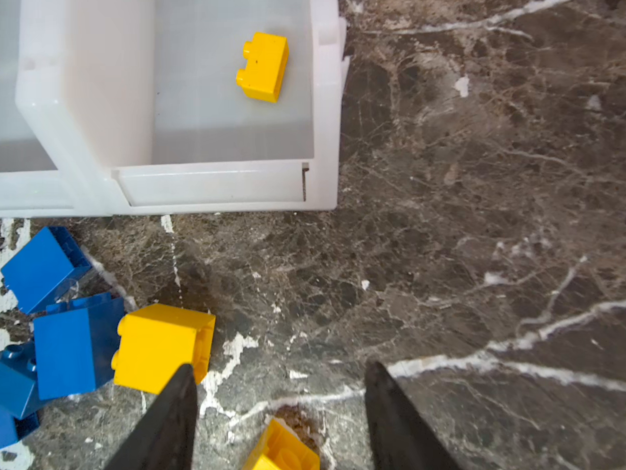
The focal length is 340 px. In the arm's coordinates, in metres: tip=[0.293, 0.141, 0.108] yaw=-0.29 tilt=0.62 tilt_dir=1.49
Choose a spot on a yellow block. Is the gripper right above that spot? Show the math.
Yellow block: at (282, 461)
Spot straight below the gripper: (301, 311)
Error right in the picture ~ -0.008 m
Error up in the picture ~ -0.061 m
Picture right, in the arm's axes = (cos(yaw), sin(yaw)) = (cos(-0.29), sin(-0.29)) = (0.958, -0.286)
Picture up, in the arm's axes = (-sin(yaw), cos(yaw)) = (0.286, 0.958)
Move = error right * picture right + error up * picture up = -0.008 * (0.958, -0.286) + (-0.061) * (0.286, 0.958) = (-0.025, -0.056) m
Target = tip + move = (0.293, 0.141) + (-0.025, -0.056) = (0.268, 0.085) m
Length of the move = sqrt((-0.025)**2 + (-0.056)**2) = 0.061 m
Lined up (within 0.02 m)? 0.061 >= 0.02, so no
